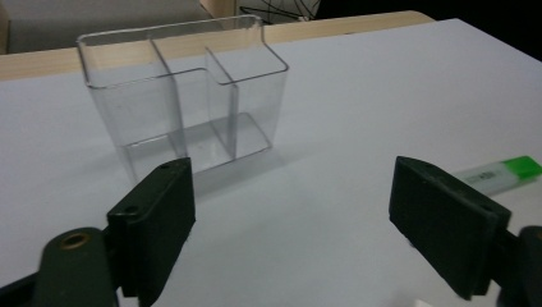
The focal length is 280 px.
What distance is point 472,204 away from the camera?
0.216 feet

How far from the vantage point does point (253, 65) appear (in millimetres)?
233

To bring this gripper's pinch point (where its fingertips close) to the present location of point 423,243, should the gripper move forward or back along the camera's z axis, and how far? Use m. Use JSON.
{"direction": "back", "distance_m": 0.032}

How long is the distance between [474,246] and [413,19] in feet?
2.195

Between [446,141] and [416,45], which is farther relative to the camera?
[416,45]

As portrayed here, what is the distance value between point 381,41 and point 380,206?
0.331 metres

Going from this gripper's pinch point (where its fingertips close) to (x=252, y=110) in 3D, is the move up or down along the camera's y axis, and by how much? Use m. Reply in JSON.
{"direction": "up", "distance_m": 0.042}

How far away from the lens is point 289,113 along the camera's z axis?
304 mm

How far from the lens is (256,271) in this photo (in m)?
0.189

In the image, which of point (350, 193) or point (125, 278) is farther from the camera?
point (350, 193)

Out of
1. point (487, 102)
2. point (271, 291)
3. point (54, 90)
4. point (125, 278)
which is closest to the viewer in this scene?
point (125, 278)

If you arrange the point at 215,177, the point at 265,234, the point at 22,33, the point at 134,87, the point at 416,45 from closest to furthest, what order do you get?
1. the point at 134,87
2. the point at 265,234
3. the point at 215,177
4. the point at 416,45
5. the point at 22,33

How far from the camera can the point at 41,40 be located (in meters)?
1.510

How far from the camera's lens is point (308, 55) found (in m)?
0.395

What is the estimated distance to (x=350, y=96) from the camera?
340mm

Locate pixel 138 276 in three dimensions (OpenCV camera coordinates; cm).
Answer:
(-3.1, 2.9, 6.5)

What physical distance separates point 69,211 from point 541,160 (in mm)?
458

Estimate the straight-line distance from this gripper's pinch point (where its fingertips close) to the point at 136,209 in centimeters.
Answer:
6.4

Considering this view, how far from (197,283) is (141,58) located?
0.539ft

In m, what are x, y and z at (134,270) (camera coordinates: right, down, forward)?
(-0.032, 0.027, 0.064)

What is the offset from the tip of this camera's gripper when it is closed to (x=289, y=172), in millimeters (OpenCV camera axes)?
(7, 9, 137)

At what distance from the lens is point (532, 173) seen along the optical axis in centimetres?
27.1

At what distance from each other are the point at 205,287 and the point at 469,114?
1.193 ft

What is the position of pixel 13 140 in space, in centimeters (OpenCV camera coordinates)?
(-22.0, -1.2, 23.5)

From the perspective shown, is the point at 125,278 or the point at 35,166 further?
the point at 35,166

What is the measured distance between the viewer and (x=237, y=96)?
0.652 feet

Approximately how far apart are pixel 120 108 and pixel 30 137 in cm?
13.9
